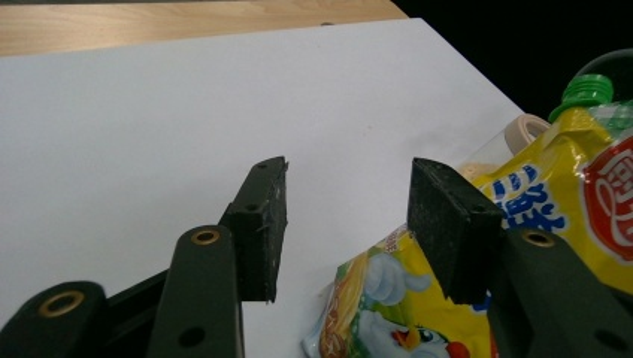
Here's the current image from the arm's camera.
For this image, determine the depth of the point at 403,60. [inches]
~19.3 inches
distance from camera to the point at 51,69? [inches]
~9.6 inches
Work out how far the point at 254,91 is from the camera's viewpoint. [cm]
~32.0 centimeters
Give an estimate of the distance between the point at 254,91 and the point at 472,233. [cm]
~28.2 centimeters
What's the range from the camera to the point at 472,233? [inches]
~2.9 inches
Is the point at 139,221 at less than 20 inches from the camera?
yep
